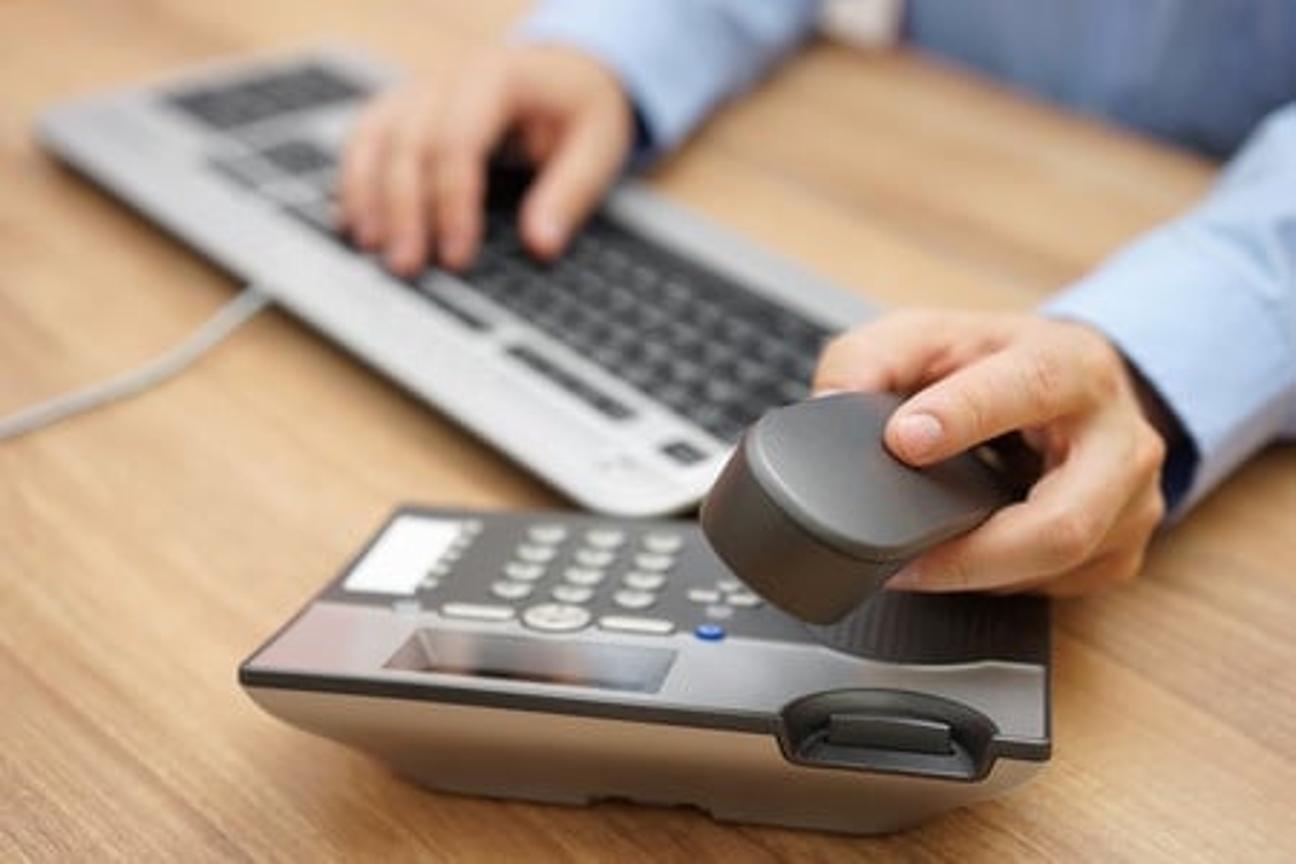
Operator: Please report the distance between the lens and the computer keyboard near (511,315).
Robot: approx. 35.4 in
